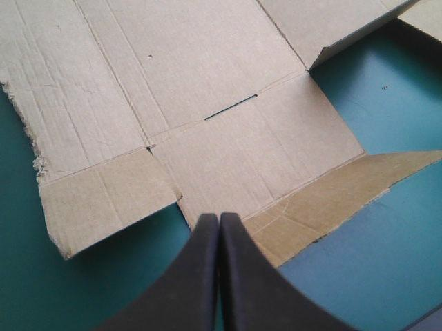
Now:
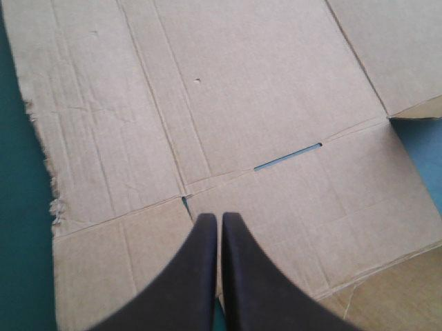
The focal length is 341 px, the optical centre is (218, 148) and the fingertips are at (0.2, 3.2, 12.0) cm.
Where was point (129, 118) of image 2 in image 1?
[94, 90]
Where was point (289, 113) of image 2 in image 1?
[228, 74]
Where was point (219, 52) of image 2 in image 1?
[166, 33]
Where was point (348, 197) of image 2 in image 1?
[281, 131]
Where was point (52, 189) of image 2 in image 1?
[34, 150]
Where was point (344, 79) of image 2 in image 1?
[269, 44]
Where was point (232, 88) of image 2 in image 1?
[179, 60]
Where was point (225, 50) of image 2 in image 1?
[170, 31]
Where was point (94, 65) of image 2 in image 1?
[60, 51]
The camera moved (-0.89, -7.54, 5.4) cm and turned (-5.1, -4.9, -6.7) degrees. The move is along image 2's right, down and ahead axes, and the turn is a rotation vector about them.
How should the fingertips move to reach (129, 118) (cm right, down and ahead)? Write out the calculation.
Same point in image 1: (94, 90)
Lens distortion: small
Without the rotation = (94, 90) rotated by (5.1, 4.9, 6.7) degrees = (133, 48)
Shift in y = 48 - 118 = -70 px
Pixels from centre = 48 - 148 = -100 px
Depth = (focal length * move down - pixels from centre * move ahead) / shift = (341 * (-7.54) - (-100) * 5.4) / (-70) = (-2571.14 - (-540)) / (-70) = -2031.14 / (-70) = 29.0 cm
Right of the camera = (x - centre x) * depth / focal length = (129 - 218) * 29.0 / 341 = -7.6 cm
Down from the camera = (y - centre y) * depth / focal length = (118 - 148) * 29.0 / 341 = -2.6 cm
Offset = (right, down, depth) - fingertips = (-7.6, -2.6, 29.0) - (0.2, 3.2, 12.0) = (-7.8, -5.8, 17.0) cm
Between the fingers? no
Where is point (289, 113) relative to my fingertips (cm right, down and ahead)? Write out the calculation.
Same point in image 1: (228, 74)
Lens distortion: small
Without the rotation = (228, 74) rotated by (5.1, 4.9, 6.7) degrees = (269, 44)
Shift in y = 44 - 113 = -69 px
Pixels from centre = 44 - 148 = -104 px
Depth = (focal length * move down - pixels from centre * move ahead) / shift = (341 * (-7.54) - (-104) * 5.4) / (-69) = (-2571.14 - (-561.6)) / (-69) = -2009.54 / (-69) = 29.1 cm
Right of the camera = (x - centre x) * depth / focal length = (289 - 218) * 29.1 / 341 = 6.1 cm
Down from the camera = (y - centre y) * depth / focal length = (113 - 148) * 29.1 / 341 = -3.0 cm
Offset = (right, down, depth) - fingertips = (6.1, -3.0, 29.1) - (0.2, 3.2, 12.0) = (5.9, -6.2, 17.1) cm
Between the fingers? no
